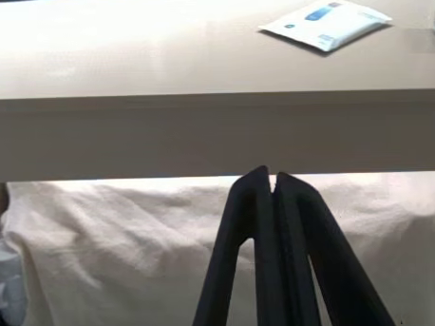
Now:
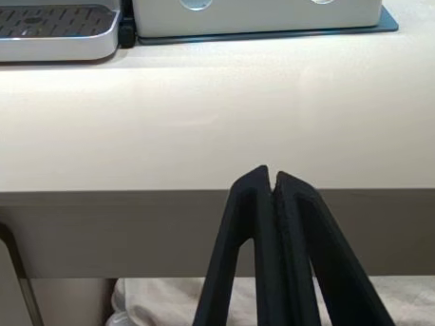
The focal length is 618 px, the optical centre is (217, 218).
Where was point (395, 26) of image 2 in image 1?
out of view
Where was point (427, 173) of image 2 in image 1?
[185, 84]
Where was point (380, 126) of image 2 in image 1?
[164, 54]
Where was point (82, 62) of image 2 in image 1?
out of view
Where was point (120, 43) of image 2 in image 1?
out of view
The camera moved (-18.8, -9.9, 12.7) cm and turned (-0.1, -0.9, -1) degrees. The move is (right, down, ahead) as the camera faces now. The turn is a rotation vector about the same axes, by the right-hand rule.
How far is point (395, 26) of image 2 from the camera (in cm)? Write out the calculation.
Same point in image 1: out of view, so can't triangulate
Depth ~ 71.4 cm
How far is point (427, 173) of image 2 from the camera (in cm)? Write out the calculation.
Same point in image 1: (185, 84)
Lens distortion: small
With the camera's turn undone = (185, 84) rotated by (0.1, 0.9, 1) degrees = (197, 83)
Disparity in x = 197 - 427 = -230 px
Pixels from centre = 197 - 217 = -20 px
Depth = (focal length * move right - pixels from centre * move ahead) / disparity = (618 * (-18.8) - (-20) * 12.7) / (-230) = (-11618.4 - (-254)) / (-230) = -11364.4 / (-230) = 49.4 cm
